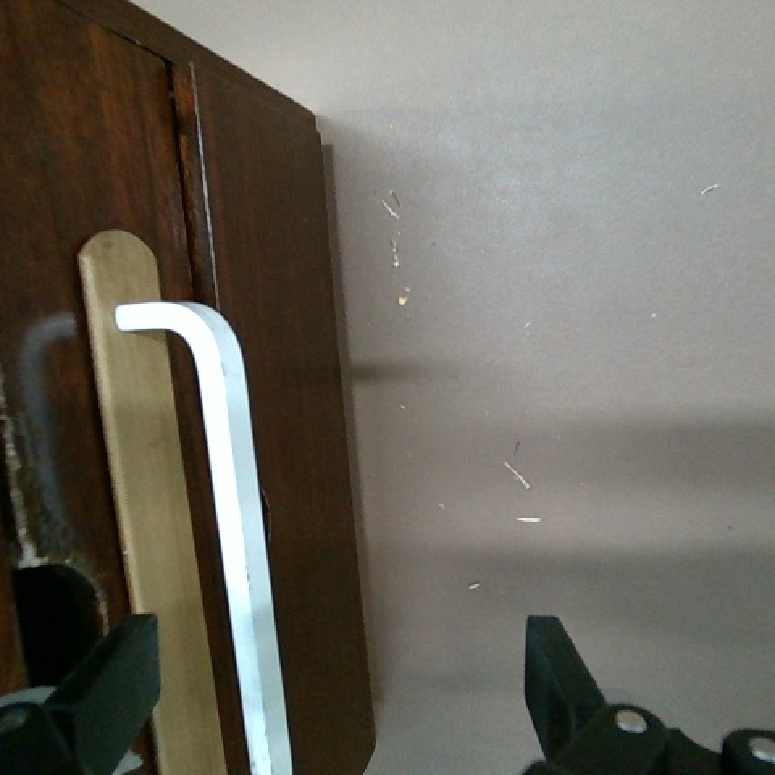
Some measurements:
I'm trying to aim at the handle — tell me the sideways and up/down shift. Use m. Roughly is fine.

0.04 m left / 0.08 m up

